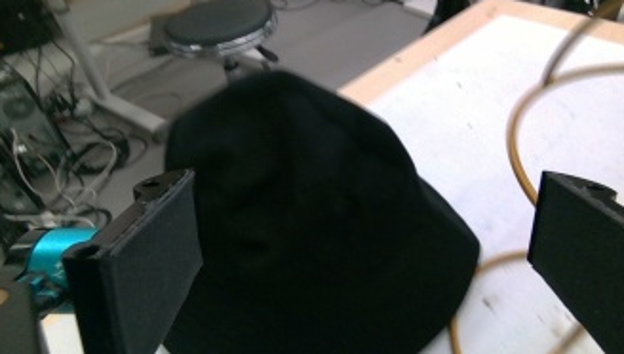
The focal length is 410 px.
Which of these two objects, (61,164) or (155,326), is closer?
(155,326)

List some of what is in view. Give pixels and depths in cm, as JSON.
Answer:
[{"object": "hat", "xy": [322, 236], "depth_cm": 26.1}]

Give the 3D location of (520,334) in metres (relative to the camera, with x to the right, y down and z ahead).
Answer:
(0.151, 0.114, 0.294)

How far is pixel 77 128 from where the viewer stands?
162.9 centimetres

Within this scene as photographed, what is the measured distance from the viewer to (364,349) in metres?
0.28

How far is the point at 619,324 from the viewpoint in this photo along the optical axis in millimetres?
71

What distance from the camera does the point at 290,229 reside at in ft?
0.84

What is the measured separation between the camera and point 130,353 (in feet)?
0.23

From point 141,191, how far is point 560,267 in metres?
0.09

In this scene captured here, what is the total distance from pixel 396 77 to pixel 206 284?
410 millimetres

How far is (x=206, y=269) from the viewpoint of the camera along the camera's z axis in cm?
28.1

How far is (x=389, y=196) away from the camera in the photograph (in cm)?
27.4

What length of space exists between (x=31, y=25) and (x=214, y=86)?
116.7 centimetres

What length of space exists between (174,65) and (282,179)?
1.90 meters

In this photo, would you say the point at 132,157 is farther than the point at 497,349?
Yes

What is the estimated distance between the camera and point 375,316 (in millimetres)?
286

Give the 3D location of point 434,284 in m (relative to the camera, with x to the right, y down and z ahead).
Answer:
(0.092, 0.080, 0.305)

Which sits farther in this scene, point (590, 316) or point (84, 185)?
point (84, 185)
